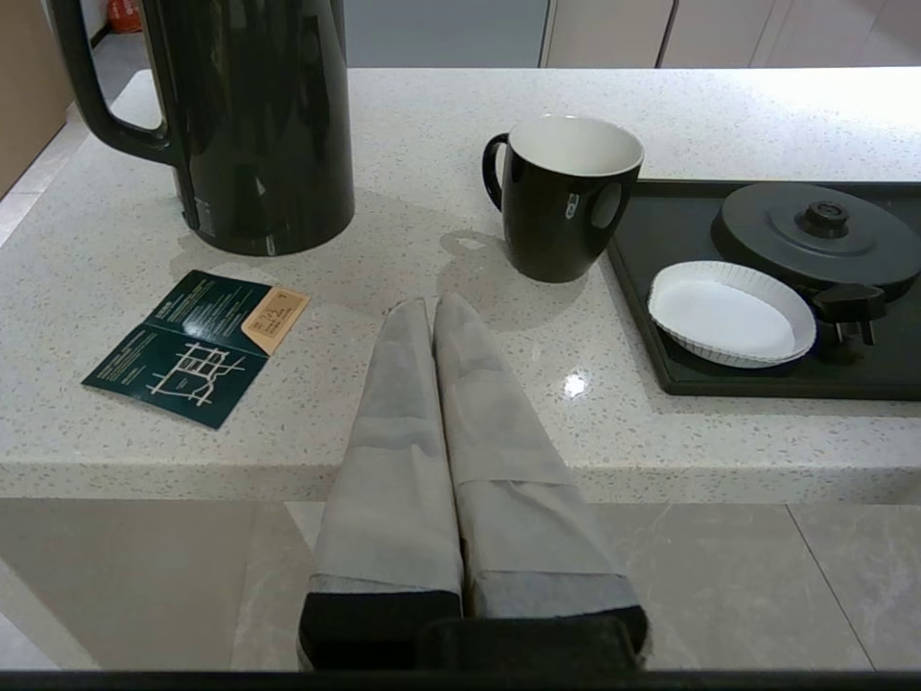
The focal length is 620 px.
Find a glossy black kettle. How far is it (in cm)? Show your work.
Location: (257, 115)
Edge pixels: (89, 128), (349, 128)
Size in pixels = 349 - 89 = 260 px
True size: about 18.3 cm
Depth = focal length * true size / size in pixels = 620 * 18.3 / 260 = 43.6 cm
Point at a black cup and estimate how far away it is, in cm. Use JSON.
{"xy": [569, 193], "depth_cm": 40.0}
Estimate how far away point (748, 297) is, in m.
0.445
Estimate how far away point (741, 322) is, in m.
0.426
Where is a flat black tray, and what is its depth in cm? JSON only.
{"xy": [919, 369], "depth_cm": 39.6}
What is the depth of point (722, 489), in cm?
35.9
